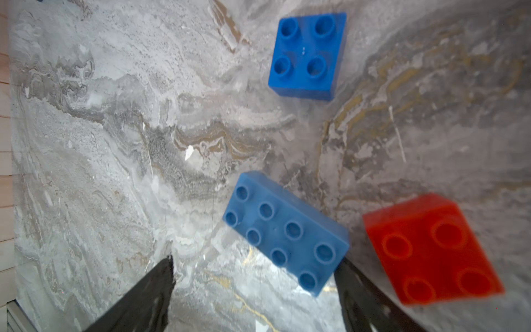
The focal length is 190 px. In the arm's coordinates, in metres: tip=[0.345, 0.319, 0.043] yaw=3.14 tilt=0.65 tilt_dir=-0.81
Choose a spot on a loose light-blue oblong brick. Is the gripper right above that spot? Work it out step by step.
Loose light-blue oblong brick: at (284, 233)
Where the gripper would land: (276, 247)
Offset right in the image ≈ 0.013 m
Offset up in the image ≈ 0.017 m
Image right, in the arm's axes = (cos(yaw), sin(yaw)) = (cos(3.14), sin(3.14)) = (-1.000, 0.002)
Image up, in the arm's axes = (-sin(yaw), cos(yaw)) = (-0.002, -1.000)
Move = offset right × image right + offset up × image up = 0.013 × (-1.000, 0.002) + 0.017 × (-0.002, -1.000) = (-0.013, -0.017) m
Goal = tip + move = (0.345, 0.319) + (-0.013, -0.017) = (0.332, 0.302) m
Distance to move = √((-0.013)² + (-0.017)²) = 0.021 m
Lined up (within 0.02 m)? 0.021 ≥ 0.02, so no
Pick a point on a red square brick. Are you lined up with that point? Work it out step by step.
Red square brick: at (431, 249)
Where the gripper would land: (276, 247)
Offset right in the image ≈ 0.071 m
Offset up in the image ≈ 0.020 m
Image right, in the arm's axes = (cos(yaw), sin(yaw)) = (cos(3.14), sin(3.14)) = (-1.000, 0.002)
Image up, in the arm's axes = (-sin(yaw), cos(yaw)) = (-0.002, -1.000)
Move = offset right × image right + offset up × image up = 0.071 × (-1.000, 0.002) + 0.020 × (-0.002, -1.000) = (-0.071, -0.020) m
Goal = tip + move = (0.345, 0.319) + (-0.071, -0.020) = (0.274, 0.299) m
Distance to move = √((-0.071)² + (-0.020)²) = 0.074 m
Lined up (within 0.02 m)? 0.074 ≥ 0.02, so no
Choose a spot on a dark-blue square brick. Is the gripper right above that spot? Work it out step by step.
Dark-blue square brick: at (307, 54)
Where the gripper would land: (276, 247)
Offset right in the image ≈ 0.024 m
Offset up in the image ≈ 0.099 m
Image right, in the arm's axes = (cos(yaw), sin(yaw)) = (cos(3.14), sin(3.14)) = (-1.000, 0.002)
Image up, in the arm's axes = (-sin(yaw), cos(yaw)) = (-0.002, -1.000)
Move = offset right × image right + offset up × image up = 0.024 × (-1.000, 0.002) + 0.099 × (-0.002, -1.000) = (-0.024, -0.099) m
Goal = tip + move = (0.345, 0.319) + (-0.024, -0.099) = (0.321, 0.220) m
Distance to move = √((-0.024)² + (-0.099)²) = 0.102 m
Lined up (within 0.02 m)? 0.102 ≥ 0.02, so no
